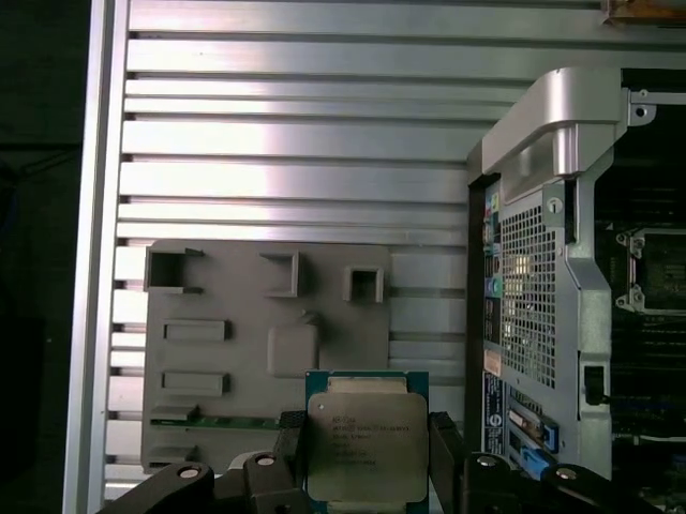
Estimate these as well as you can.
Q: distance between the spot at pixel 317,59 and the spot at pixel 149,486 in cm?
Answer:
Looks like 39.0 centimetres.
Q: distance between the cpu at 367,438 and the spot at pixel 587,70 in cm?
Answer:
Looks like 21.7 centimetres.
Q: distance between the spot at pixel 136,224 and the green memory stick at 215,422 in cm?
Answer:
Looks like 19.5 centimetres.
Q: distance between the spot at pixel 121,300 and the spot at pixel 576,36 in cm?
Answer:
Looks like 49.4 centimetres.
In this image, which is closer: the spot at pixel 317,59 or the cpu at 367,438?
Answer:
The cpu at 367,438 is the nearer one.
